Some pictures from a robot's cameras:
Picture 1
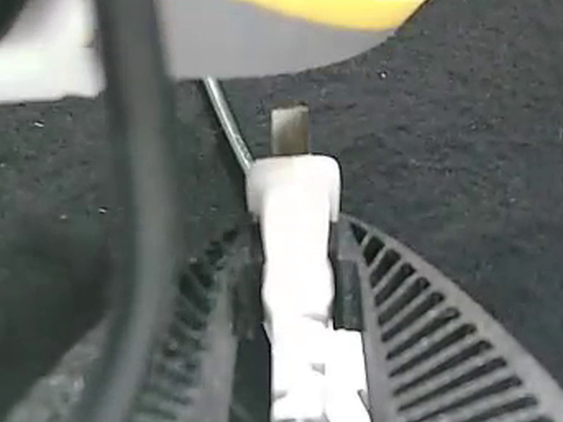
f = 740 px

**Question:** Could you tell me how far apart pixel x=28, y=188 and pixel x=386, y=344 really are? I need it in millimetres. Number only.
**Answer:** 124

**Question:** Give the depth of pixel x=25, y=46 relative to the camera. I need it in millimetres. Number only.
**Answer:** 93

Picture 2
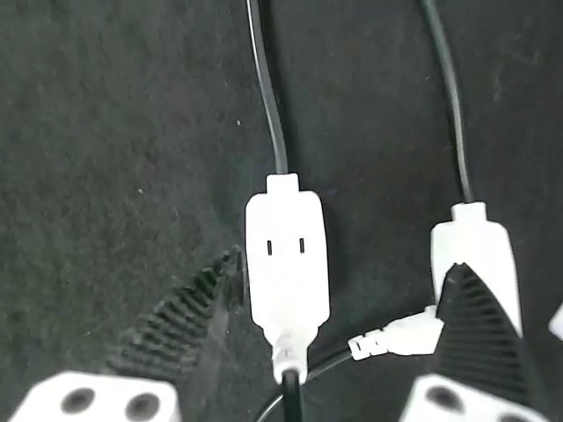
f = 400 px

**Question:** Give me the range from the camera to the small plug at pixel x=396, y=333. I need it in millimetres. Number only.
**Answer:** 156

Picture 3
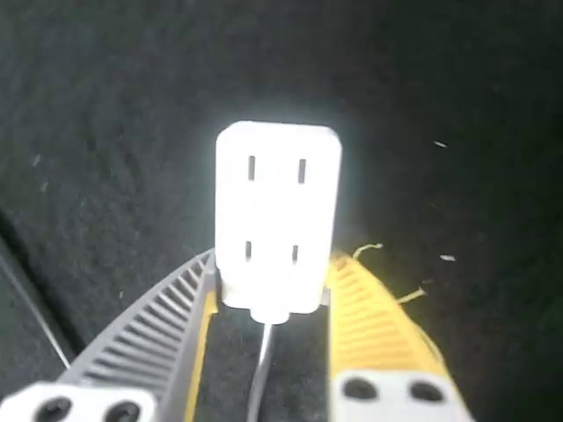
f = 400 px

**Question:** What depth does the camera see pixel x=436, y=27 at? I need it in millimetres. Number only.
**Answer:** 102

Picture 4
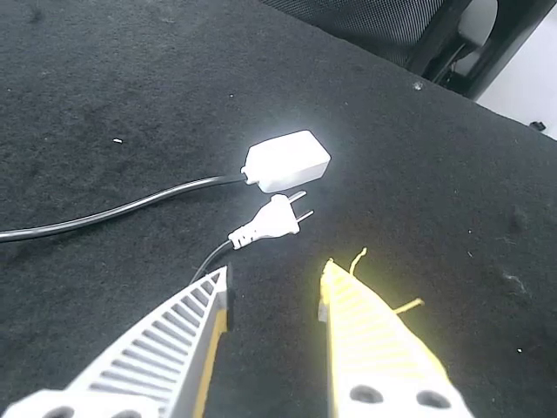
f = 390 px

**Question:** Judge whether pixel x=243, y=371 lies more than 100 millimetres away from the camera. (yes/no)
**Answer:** Yes

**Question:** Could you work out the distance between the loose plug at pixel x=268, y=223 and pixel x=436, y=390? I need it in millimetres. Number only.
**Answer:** 146

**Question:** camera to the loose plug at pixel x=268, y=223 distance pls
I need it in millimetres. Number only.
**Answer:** 216

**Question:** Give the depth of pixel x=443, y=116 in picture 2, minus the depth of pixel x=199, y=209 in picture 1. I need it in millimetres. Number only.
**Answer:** -43

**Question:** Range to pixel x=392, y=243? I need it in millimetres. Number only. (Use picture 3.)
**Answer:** 119

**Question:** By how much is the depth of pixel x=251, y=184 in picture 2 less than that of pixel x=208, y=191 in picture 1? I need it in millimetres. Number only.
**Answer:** 39

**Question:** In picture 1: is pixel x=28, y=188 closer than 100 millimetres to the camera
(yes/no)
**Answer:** No

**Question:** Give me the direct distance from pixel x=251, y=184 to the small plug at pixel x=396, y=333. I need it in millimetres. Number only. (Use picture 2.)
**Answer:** 81

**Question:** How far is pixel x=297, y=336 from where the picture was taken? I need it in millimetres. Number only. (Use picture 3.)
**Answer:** 131

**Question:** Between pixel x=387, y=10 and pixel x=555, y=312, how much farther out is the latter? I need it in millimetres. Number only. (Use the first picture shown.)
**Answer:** 85

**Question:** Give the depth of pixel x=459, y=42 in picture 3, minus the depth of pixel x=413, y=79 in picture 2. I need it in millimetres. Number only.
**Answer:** -51

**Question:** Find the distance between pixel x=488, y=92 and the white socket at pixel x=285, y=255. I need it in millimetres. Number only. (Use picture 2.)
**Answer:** 101

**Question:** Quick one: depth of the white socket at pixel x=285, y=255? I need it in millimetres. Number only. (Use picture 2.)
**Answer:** 135

